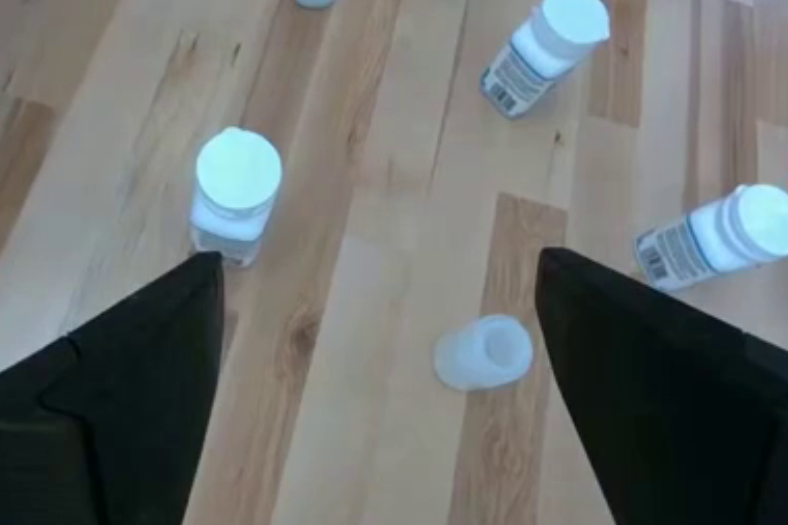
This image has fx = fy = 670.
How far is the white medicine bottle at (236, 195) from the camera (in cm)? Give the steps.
Physical span ~ 3.6 cm
Endpoints: (196, 182), (272, 207)
Span in pixels = sqrt((272 - 196)**2 + (207 - 182)**2) = 80 px
Depth = focal length * physical span / span in pixels = 670 * 3.6 / 80 = 30.1 cm
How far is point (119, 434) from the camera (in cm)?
6.5
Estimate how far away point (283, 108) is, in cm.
41.5
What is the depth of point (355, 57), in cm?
43.7
